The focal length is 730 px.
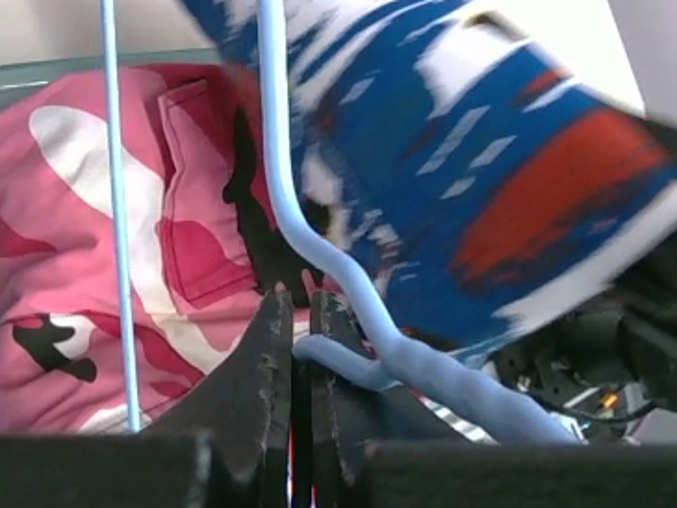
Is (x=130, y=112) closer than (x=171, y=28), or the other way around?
(x=130, y=112)

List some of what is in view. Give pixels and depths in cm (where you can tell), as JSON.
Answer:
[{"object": "trousers", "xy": [455, 117], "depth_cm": 25.1}, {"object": "thin light-blue hanger", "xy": [269, 8]}]

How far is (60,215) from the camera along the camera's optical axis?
377 millimetres

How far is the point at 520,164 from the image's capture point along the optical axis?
0.245 meters

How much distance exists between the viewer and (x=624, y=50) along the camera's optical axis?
0.815 m

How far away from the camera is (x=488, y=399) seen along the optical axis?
8.7cm

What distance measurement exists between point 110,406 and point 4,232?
0.377 ft

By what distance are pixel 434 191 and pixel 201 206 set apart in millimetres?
197

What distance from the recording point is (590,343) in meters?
0.635

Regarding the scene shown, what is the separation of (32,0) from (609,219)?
1.295 feet

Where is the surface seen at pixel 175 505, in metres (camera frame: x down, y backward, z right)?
(0.011, -0.033, -0.007)

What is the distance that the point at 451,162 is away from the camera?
0.253m

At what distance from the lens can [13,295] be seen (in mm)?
381

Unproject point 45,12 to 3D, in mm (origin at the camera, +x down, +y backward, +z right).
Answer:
(-160, -461, -193)

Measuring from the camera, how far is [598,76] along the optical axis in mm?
780

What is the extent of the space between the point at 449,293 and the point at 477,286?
11 millimetres

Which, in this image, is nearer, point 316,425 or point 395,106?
point 316,425

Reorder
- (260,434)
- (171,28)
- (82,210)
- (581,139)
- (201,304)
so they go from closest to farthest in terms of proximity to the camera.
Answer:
(260,434), (581,139), (82,210), (201,304), (171,28)
